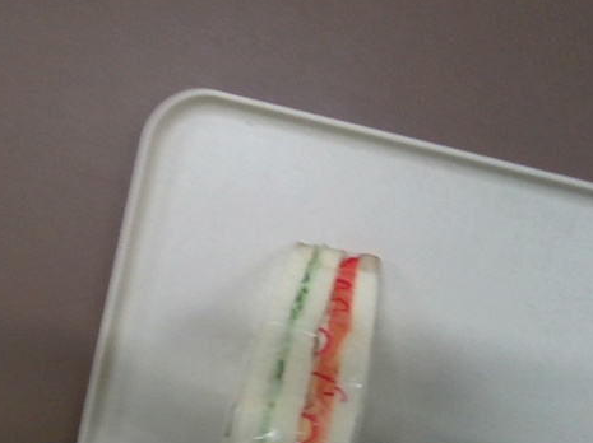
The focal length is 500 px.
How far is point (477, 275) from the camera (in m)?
0.265
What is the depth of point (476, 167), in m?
0.257
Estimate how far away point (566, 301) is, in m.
0.261
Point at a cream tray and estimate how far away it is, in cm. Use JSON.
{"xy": [508, 315], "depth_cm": 26.5}
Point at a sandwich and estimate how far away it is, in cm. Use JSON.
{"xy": [301, 391], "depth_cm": 20.9}
